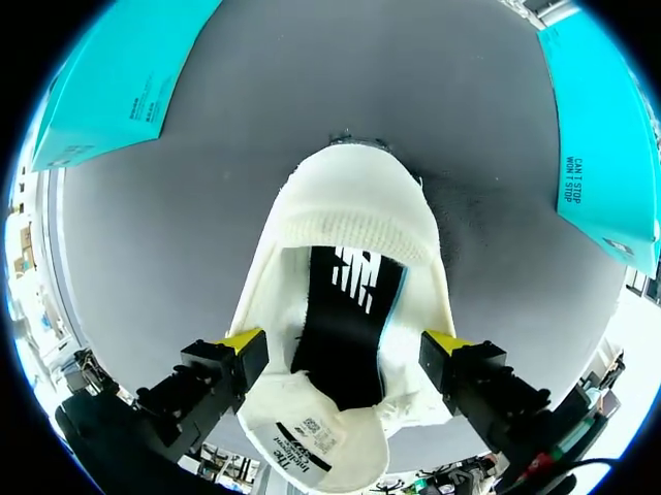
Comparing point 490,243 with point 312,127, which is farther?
point 490,243

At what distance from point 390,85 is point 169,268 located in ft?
0.872

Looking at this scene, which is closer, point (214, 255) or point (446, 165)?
point (446, 165)

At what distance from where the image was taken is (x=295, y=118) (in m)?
0.137

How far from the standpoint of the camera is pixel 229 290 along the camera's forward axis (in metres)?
0.176

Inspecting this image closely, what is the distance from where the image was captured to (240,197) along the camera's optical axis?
15.4 centimetres

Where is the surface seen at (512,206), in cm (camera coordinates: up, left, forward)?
(4.4, -15.5, 15.3)

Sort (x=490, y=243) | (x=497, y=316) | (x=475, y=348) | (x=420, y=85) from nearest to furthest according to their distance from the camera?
(x=475, y=348) < (x=420, y=85) < (x=490, y=243) < (x=497, y=316)

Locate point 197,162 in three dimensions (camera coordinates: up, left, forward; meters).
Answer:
(0.079, 0.127, 0.144)

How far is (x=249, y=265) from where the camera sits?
0.169 metres

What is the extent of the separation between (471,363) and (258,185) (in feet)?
0.561

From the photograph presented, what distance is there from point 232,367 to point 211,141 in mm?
171

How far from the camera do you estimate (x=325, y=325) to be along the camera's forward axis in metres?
0.141

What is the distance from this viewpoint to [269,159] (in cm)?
14.6

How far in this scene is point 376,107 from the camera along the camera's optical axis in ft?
0.441

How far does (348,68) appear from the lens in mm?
124

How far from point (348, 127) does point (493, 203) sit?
0.445 ft
